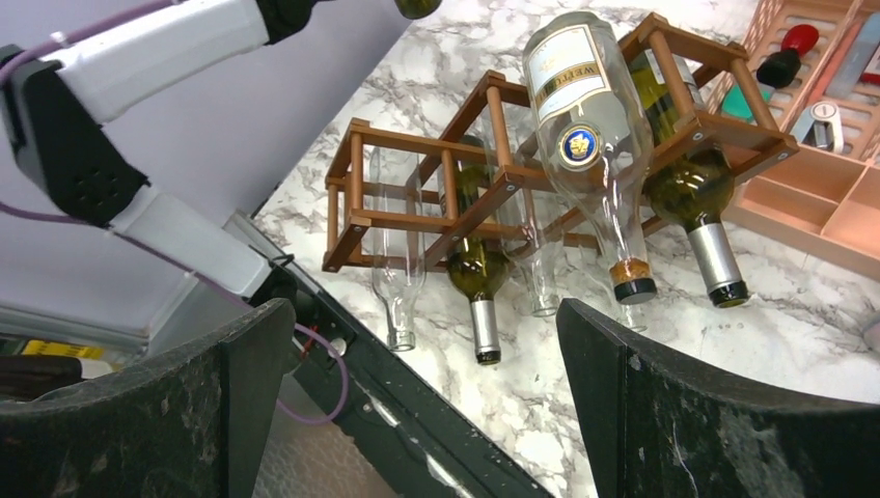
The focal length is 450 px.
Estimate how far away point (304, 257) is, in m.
0.758
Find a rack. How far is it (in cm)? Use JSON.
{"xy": [762, 145], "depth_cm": 39.3}
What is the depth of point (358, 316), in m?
0.676
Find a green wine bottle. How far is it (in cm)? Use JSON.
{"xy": [477, 264], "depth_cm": 52.4}
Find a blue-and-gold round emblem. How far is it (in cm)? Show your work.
Position in the image: (578, 144)
Opposite edges: (565, 160), (594, 130)
Size in the image = √((594 - 565)² + (160 - 130)²) = 42 px
Physical size ≈ 3.0 cm
Distance = focal length · physical size / size in the image = 450 · 3.0 / 42 = 32.1 cm
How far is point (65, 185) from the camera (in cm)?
36.9
